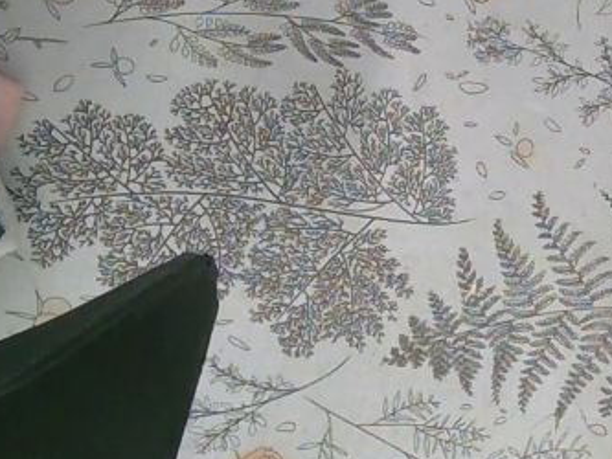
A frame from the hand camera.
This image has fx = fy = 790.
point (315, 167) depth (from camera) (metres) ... 0.29
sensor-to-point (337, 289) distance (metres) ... 0.30
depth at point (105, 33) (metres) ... 0.28
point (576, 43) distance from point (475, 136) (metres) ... 0.05
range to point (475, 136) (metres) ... 0.30
